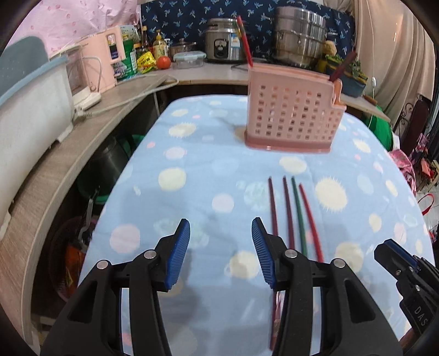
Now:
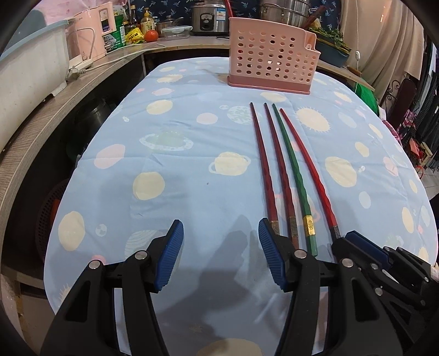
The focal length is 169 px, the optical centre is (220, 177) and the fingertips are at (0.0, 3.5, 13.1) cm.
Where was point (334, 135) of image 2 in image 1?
[350, 211]
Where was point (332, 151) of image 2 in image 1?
[345, 234]
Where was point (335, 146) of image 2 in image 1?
[349, 227]
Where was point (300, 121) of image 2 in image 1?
[318, 200]
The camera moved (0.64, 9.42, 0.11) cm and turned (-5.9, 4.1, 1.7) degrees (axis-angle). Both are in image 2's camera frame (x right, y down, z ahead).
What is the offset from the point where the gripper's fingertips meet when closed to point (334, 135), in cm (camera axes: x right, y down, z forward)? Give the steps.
Same point in image 1: (350, 211)
Lens distortion: too large to triangulate
Depth by eye ≈ 21.9 cm
Right of the camera ≈ 18.3 cm
Down from the camera ≈ -6.7 cm
From the fingertips = (right, down, depth) − fingertips = (18.3, -6.7, 21.9) − (0.0, 3.5, 13.1) = (18.3, -10.2, 8.8) cm
Is that point where the fingertips would close? no
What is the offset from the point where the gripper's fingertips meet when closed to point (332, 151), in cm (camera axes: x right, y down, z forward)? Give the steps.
Same point in image 1: (345, 234)
Lens distortion: too large to triangulate
Depth by eye ≈ 19.8 cm
Right of the camera ≈ 15.9 cm
Down from the camera ≈ -3.7 cm
From the fingertips = (right, down, depth) − fingertips = (15.9, -3.7, 19.8) − (0.0, 3.5, 13.1) = (15.9, -7.2, 6.7) cm
Is that point where the fingertips would close? no
